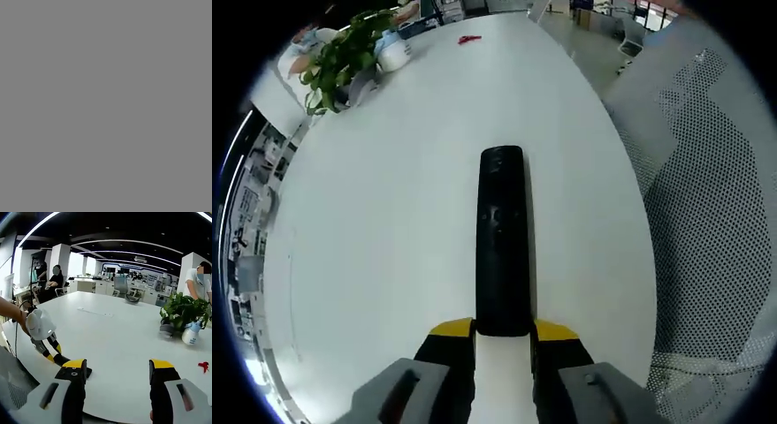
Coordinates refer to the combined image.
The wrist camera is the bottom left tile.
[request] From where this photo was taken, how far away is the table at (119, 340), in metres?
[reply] Depth: 0.437m.
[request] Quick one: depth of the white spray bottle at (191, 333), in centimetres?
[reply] Around 34.5cm.
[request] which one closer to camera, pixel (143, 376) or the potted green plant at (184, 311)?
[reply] The closer one is pixel (143, 376).
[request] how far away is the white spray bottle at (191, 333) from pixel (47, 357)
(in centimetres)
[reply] Around 67.2cm.
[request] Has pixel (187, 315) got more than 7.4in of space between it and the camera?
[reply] Yep
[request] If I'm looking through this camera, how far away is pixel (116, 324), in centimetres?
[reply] I'd say 56.6cm.
